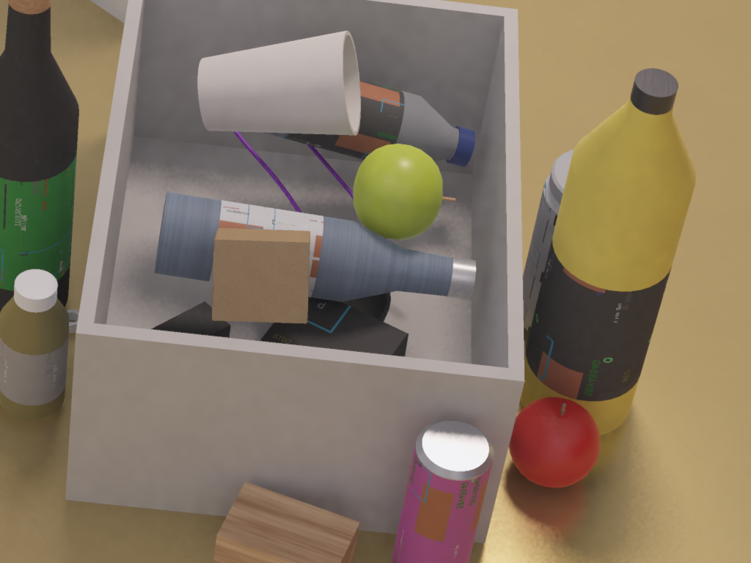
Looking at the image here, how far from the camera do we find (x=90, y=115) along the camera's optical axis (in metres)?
2.100

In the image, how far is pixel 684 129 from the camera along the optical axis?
2.183 meters

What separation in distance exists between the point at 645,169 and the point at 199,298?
39.8 centimetres

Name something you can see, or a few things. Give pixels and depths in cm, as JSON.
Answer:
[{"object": "cup", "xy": [284, 88], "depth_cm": 187.3}]

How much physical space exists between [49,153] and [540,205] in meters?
0.372

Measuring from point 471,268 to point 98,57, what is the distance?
17.81 inches

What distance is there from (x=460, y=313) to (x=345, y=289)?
163mm

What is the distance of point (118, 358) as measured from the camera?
5.593 feet

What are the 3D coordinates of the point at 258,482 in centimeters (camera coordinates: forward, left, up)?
(178.8, 8.2, -14.1)

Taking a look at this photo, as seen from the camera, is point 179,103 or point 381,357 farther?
point 179,103

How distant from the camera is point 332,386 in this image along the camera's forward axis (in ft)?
5.636

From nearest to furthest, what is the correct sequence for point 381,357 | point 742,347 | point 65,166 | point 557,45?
point 381,357 → point 65,166 → point 742,347 → point 557,45

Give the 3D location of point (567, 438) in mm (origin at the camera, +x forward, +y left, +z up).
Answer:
(1832, -137, -112)

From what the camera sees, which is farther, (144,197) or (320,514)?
(144,197)

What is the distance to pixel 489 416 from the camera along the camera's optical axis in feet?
5.690

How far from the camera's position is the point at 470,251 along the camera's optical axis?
2037 millimetres

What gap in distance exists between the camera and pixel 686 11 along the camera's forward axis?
7.549 feet

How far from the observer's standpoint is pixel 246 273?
5.832 feet
